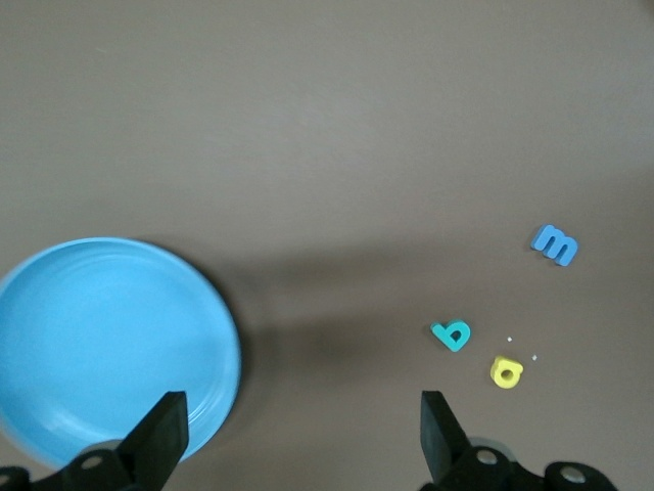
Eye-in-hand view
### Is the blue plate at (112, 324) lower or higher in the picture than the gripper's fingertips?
Higher.

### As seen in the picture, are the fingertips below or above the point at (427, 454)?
Above.

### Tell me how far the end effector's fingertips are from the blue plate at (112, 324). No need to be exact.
233 mm.

